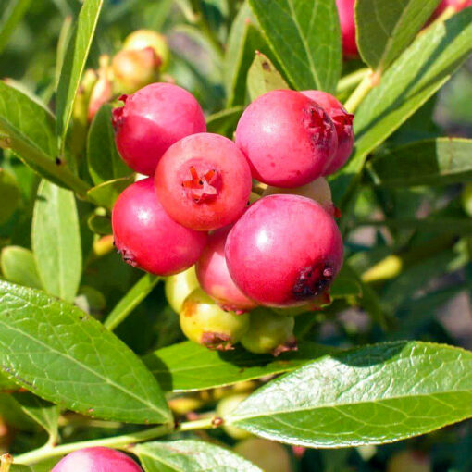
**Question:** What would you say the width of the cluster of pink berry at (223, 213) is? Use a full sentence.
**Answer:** The cluster of pink berry at (223, 213) measures 28 mm across.

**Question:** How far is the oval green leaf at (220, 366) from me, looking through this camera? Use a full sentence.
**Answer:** The depth of the oval green leaf at (220, 366) is 146 mm.

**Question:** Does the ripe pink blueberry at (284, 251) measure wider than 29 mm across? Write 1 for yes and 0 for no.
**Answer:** 0

